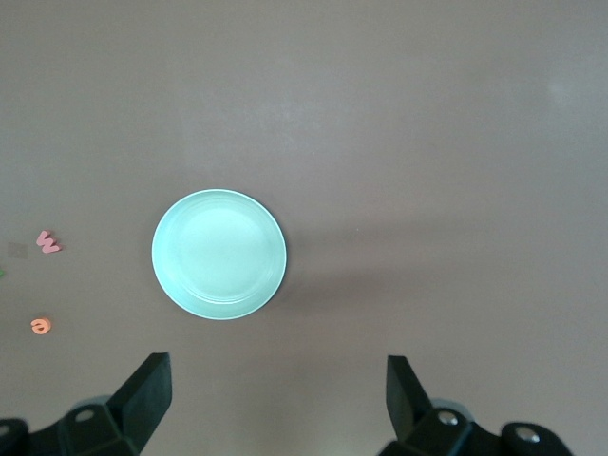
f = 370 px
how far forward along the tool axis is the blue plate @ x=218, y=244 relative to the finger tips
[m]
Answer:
0.401 meters
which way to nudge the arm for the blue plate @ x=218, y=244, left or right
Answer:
left
